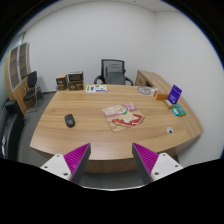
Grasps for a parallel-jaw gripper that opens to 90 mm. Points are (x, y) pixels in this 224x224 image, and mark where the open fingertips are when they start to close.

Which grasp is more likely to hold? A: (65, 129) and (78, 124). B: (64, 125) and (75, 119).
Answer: B

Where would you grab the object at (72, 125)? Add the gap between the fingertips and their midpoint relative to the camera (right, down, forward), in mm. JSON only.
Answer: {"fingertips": [[64, 123], [75, 118]], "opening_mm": 81, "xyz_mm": [-263, 59, 498]}

